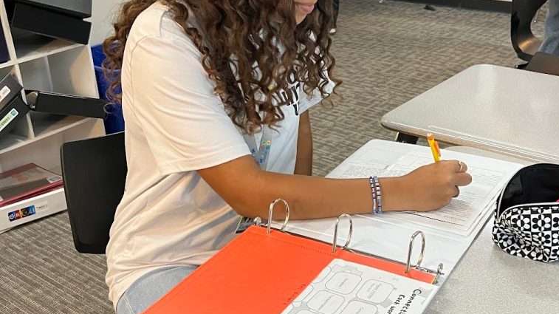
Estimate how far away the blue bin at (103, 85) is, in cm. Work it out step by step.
Edge pixels: (99, 44), (115, 133)
Real size ≈ 37.2 cm
Apparent size = √((115 − 99)² + (133 − 44)²) = 90 px
Focal length ≈ 670 px
Distance = focal length × real size / apparent size = 670 × 37.2 / 90 = 276.9 cm
